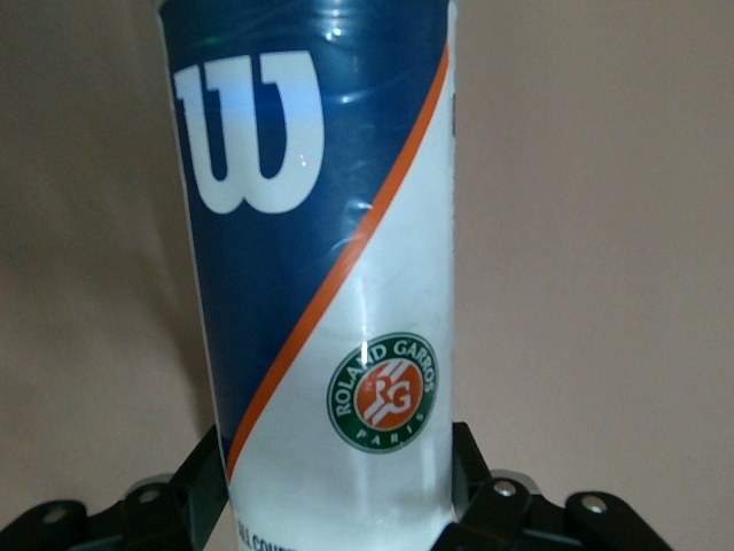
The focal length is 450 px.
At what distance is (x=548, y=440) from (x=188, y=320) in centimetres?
20.6

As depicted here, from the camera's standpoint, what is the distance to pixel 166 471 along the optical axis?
19.8 cm

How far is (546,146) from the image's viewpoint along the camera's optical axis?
0.687 ft

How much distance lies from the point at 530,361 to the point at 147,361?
0.612ft

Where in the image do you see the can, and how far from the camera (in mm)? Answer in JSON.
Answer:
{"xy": [334, 287], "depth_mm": 93}

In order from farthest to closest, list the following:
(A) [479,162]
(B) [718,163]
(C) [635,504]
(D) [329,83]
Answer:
(C) [635,504] → (B) [718,163] → (A) [479,162] → (D) [329,83]

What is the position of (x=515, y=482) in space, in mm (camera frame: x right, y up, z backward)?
(37, -52, -112)

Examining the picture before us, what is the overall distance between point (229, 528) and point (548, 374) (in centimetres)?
18.1

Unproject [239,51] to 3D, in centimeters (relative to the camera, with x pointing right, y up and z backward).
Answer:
(-2.4, 4.2, -8.2)

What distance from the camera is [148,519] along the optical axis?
100 mm

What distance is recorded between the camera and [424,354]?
10.5cm

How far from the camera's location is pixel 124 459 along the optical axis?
0.192 m

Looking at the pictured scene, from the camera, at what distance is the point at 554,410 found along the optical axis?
0.820 feet

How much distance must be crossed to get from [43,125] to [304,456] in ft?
0.481

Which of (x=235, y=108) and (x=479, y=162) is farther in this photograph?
(x=479, y=162)

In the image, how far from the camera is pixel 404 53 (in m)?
0.087

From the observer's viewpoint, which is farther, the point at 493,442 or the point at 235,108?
the point at 493,442

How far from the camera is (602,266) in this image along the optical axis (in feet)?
0.773
